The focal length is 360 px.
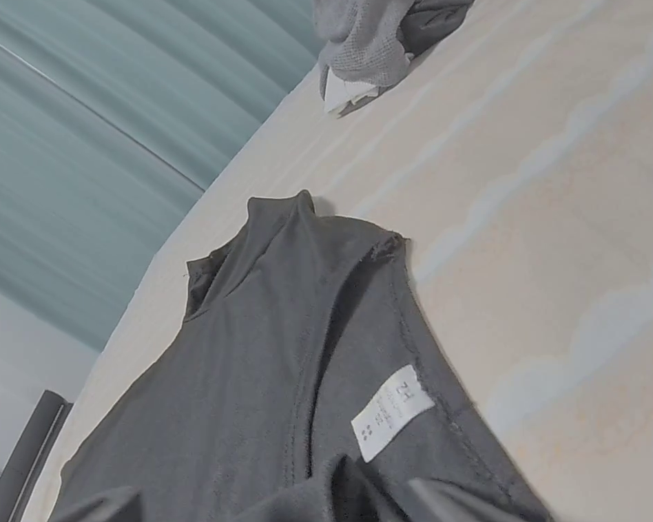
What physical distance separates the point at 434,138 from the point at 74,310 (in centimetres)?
247.2

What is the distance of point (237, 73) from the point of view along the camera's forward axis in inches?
54.25

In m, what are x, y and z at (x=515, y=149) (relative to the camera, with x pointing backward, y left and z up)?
(-0.152, -0.085, 0.051)

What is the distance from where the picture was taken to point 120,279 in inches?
73.65

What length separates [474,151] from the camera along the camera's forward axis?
17.5 centimetres

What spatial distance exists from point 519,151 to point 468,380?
0.10 m

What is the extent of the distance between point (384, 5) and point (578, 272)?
0.32 m

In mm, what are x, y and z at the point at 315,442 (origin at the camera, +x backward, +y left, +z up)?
(-131, 3, -72)

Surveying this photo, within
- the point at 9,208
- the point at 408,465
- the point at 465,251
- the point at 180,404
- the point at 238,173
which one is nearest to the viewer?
the point at 408,465

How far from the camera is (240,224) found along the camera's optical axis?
1.537 ft

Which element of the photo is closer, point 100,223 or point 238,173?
point 238,173

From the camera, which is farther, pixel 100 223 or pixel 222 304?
pixel 100 223

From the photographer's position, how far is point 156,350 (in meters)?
0.41

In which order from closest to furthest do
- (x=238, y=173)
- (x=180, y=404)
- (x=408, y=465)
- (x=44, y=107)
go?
(x=408, y=465)
(x=180, y=404)
(x=238, y=173)
(x=44, y=107)

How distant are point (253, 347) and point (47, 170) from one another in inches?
76.90

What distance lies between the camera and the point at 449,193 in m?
0.17

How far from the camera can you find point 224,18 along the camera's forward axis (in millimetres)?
1261

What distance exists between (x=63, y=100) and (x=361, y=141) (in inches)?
68.25

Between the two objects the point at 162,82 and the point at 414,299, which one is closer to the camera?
the point at 414,299

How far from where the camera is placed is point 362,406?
0.415ft

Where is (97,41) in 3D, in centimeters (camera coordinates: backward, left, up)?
(-122.9, 93.4, 98.7)

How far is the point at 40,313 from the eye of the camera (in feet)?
6.40

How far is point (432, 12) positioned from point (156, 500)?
467mm
